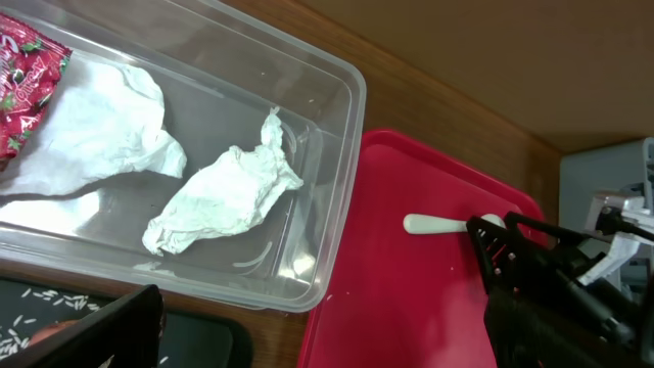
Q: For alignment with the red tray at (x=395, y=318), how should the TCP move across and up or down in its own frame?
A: Right: 7.1 cm and down: 20.1 cm.
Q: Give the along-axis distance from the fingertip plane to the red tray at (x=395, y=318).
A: ~17.5 cm.
